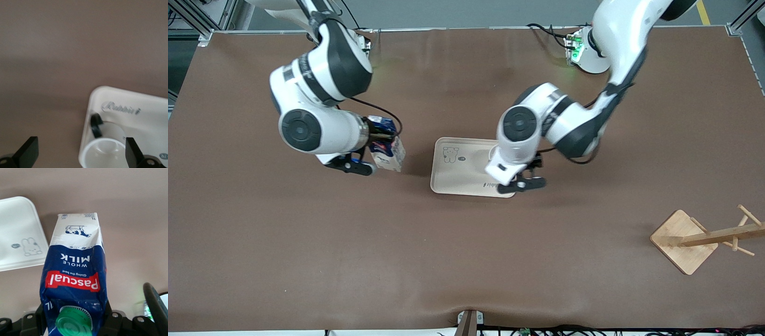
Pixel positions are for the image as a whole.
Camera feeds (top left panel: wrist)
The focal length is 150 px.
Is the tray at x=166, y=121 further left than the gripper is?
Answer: No
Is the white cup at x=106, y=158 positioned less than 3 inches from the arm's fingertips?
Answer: No
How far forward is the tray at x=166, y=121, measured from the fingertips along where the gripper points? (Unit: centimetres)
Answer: Roughly 16.8 centimetres.
